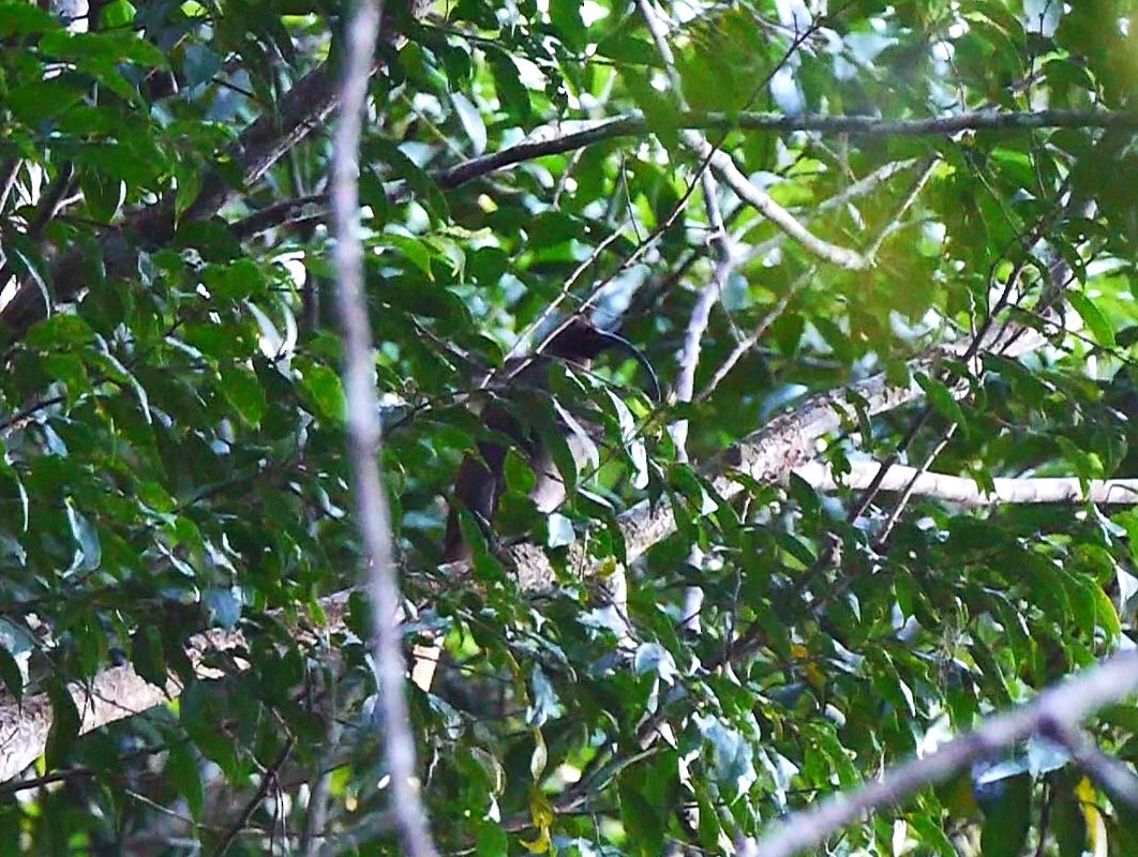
[INFO] sensor-to-green leaf near (60, 724) distance: 1.63 meters.
[INFO] viewer distance to the point at (536, 653): 1.69 meters.
[INFO] the point at (438, 436) range from camera: 1.68 meters.
[INFO] the point at (438, 436) ↔ the green leaf near (60, 724) distance: 0.33 meters.
[INFO] the point at (128, 275) distance from the point at (263, 30): 0.20 meters.
